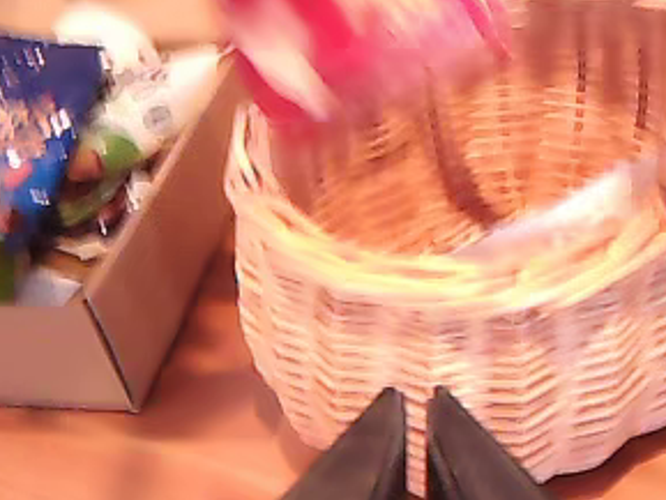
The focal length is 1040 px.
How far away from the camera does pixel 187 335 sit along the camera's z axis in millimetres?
490

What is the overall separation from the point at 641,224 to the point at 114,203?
0.296 meters

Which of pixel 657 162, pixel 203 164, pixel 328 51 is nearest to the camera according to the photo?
pixel 328 51

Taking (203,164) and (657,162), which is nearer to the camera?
(657,162)

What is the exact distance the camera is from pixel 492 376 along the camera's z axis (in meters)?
0.331

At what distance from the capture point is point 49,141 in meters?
0.520

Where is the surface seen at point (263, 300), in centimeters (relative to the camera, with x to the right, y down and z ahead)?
(-2.4, 1.8, 37.3)

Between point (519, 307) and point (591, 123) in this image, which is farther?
point (591, 123)

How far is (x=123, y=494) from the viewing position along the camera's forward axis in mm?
431

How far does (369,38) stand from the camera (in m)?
0.278

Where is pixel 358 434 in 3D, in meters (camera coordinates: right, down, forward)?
(0.003, 0.020, 0.116)

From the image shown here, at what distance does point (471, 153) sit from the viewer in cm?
48.0

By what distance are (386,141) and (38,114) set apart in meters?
0.182

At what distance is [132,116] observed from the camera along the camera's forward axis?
52.6 cm

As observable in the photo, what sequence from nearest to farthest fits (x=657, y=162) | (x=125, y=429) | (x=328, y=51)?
(x=328, y=51)
(x=657, y=162)
(x=125, y=429)

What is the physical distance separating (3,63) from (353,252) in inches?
11.16

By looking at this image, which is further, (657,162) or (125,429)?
(125,429)

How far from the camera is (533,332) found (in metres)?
0.321

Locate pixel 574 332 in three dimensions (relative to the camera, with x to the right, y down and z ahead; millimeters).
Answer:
(76, 26, 324)

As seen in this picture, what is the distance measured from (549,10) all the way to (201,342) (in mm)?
215

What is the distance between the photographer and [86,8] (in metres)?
0.583

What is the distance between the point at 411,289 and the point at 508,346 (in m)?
0.037

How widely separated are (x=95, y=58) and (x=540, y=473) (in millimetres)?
317
